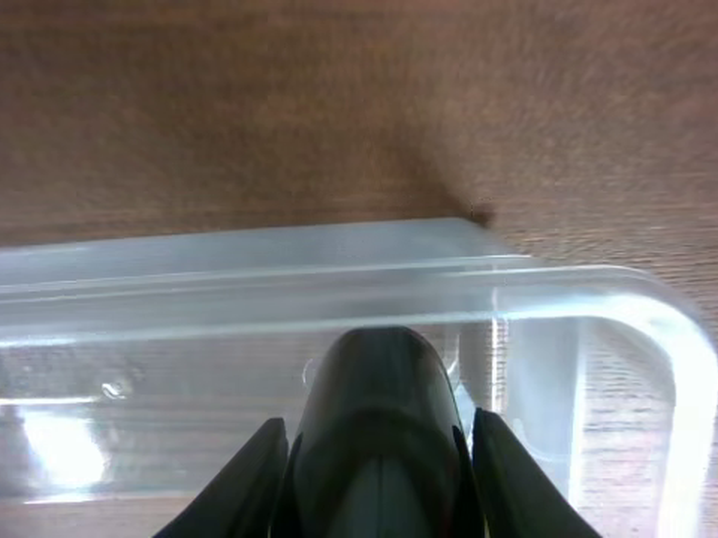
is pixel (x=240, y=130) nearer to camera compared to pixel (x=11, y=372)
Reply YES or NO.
YES
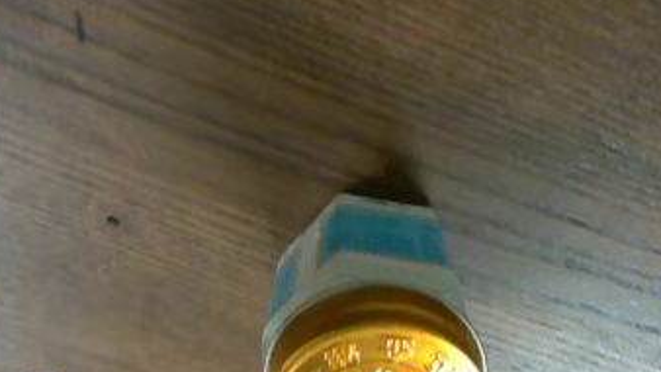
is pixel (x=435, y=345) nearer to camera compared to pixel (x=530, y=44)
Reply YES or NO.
YES
